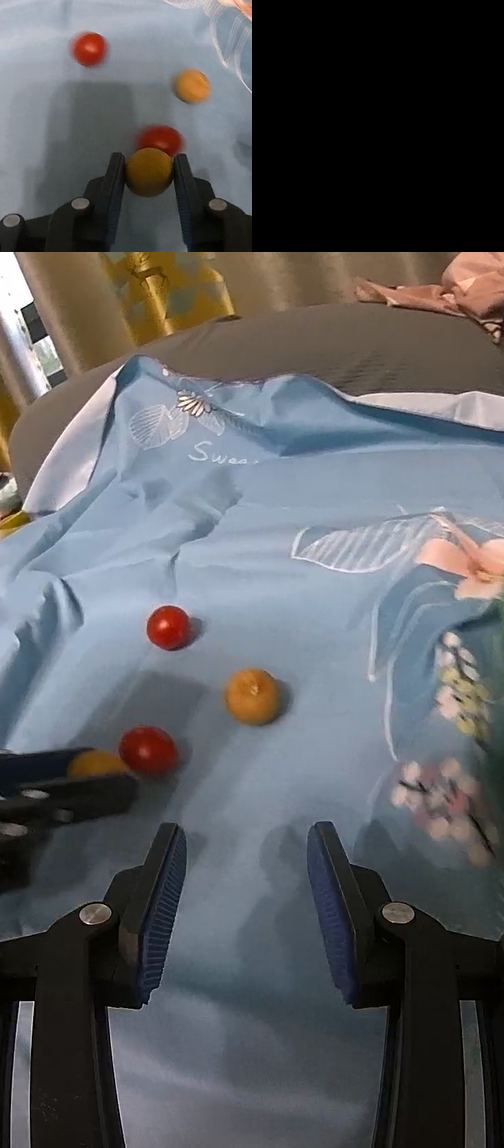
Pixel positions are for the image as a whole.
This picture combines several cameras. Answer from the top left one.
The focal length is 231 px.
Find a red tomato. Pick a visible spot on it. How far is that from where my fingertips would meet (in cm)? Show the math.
Where the fingertips would meet: pixel (151, 162), depth: about 13.1 cm
Red tomato: pixel (160, 139), depth: about 14.2 cm
Ahead = object depth - fingertip depth = 14.2 - 13.1 = 1.1 cm
Right of the fingertips: about 0.5 cm
Down from the fingertips: about -1.2 cm
Distance = sqrt(ahead^2 + right^2 + down^2) = sqrt(1.1^2 + 0.5^2 + (-1.2)^2) = 1.7 cm
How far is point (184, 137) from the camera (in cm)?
16.6
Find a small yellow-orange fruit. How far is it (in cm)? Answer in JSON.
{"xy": [149, 172], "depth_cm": 10.4}
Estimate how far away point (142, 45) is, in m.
0.203
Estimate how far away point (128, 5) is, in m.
0.205
